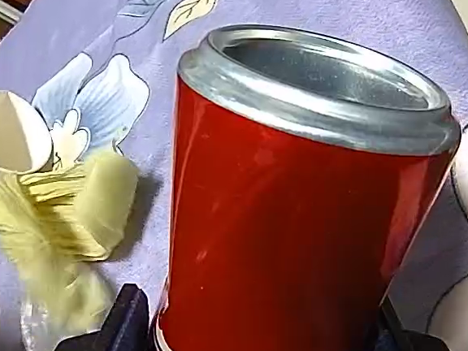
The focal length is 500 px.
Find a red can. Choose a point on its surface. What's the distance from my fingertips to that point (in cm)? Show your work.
Where the fingertips would meet: at (256, 308), depth ~ 12.9 cm
Red can: at (315, 150), depth ~ 7.4 cm
Ahead = object depth - fingertip depth = 7.4 - 12.9 = -5.5 cm
Right of the fingertips ~ 0.8 cm
Down from the fingertips ~ -3.9 cm
Distance = sqrt(ahead**2 + right**2 + down**2) = sqrt((-5.5)**2 + 0.8**2 + (-3.9)**2) = 6.8 cm
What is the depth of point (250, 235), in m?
0.083
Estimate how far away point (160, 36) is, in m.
0.295
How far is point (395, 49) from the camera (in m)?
0.194
